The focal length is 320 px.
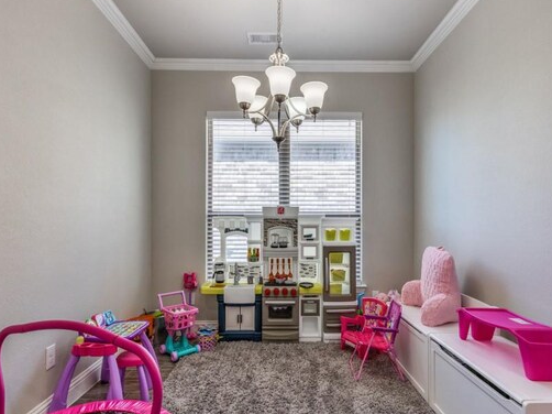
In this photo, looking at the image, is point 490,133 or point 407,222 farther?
point 407,222

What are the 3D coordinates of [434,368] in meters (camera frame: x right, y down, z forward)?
(1.09, 1.10, 2.09)

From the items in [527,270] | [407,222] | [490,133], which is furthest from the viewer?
[407,222]

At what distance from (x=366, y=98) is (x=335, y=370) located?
2987 mm

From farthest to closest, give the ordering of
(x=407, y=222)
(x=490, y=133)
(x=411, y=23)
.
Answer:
(x=407, y=222) → (x=411, y=23) → (x=490, y=133)

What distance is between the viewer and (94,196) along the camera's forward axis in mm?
2604

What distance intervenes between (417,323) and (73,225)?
105 inches

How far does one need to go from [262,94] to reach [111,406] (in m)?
3.28

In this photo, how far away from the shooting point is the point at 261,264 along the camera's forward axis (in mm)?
3728

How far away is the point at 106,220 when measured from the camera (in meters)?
2.77

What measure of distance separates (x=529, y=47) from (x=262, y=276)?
9.89 ft

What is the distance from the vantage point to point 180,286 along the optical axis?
375cm

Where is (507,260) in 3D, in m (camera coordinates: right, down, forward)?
(1.60, 0.37, 2.13)

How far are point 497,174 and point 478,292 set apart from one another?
0.93 metres

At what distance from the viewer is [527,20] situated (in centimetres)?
201

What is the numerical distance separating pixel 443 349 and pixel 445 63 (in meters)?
2.58

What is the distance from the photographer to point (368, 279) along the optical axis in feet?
12.3

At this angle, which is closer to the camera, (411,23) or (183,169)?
(411,23)

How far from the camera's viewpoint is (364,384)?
2.42 meters

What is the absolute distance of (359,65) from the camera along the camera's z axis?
12.4 feet

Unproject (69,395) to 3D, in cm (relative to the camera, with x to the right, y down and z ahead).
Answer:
(-145, 133, 224)

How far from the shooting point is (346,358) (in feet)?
9.49

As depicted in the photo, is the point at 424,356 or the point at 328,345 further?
the point at 328,345
